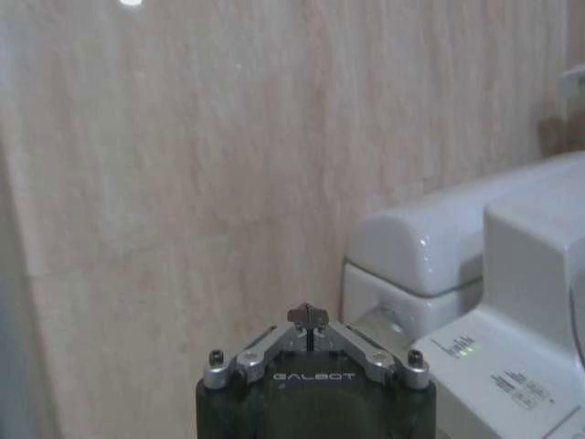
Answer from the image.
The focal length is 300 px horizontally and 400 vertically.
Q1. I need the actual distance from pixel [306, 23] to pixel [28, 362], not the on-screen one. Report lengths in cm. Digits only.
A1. 44.2

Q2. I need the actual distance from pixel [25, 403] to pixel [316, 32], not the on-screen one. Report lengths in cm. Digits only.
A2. 47.4

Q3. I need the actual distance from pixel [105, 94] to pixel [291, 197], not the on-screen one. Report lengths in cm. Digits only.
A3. 23.4

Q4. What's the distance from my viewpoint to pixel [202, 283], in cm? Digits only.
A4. 36.9

